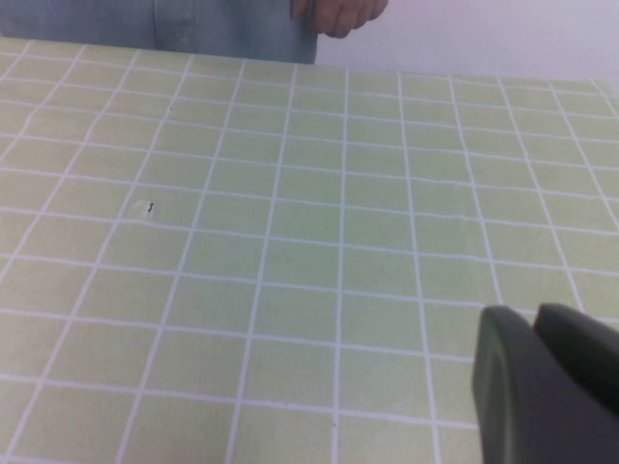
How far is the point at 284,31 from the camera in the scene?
2.110 feet

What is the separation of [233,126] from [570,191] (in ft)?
0.96

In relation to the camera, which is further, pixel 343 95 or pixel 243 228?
pixel 343 95

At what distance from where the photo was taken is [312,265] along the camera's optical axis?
1.310 ft

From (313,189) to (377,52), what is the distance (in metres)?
0.39

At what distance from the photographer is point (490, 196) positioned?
0.48 m

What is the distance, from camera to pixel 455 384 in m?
0.34

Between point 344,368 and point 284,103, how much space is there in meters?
0.30

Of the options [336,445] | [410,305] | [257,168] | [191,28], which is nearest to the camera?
[336,445]

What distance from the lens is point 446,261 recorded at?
1.364 feet

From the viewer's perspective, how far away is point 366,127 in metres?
0.54

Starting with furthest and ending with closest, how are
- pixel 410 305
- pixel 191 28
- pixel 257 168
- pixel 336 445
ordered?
pixel 191 28 → pixel 257 168 → pixel 410 305 → pixel 336 445

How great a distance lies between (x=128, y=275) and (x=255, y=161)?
15.6cm

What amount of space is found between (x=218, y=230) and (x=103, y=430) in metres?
0.16

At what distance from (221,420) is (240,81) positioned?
36.8 cm

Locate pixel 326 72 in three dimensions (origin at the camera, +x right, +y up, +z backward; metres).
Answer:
(0.026, 0.173, -0.609)

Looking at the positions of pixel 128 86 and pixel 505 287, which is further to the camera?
pixel 128 86

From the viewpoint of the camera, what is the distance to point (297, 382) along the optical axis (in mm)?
330

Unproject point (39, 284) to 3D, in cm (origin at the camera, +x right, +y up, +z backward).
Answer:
(-16.2, -2.9, -36.2)

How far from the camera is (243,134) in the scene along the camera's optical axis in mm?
509

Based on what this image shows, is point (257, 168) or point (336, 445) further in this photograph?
point (257, 168)

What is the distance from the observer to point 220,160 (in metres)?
0.48

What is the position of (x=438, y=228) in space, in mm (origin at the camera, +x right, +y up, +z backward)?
(104, 8, -442)
